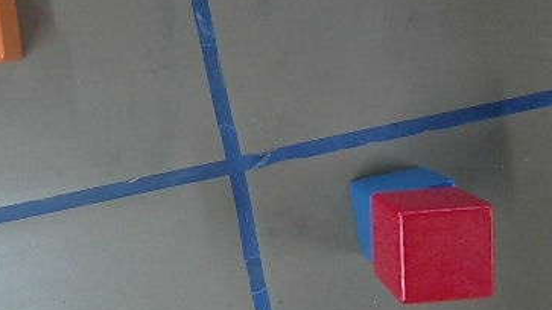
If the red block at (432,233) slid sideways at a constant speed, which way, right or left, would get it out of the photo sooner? Right.
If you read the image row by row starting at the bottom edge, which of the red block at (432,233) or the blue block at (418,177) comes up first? The red block.
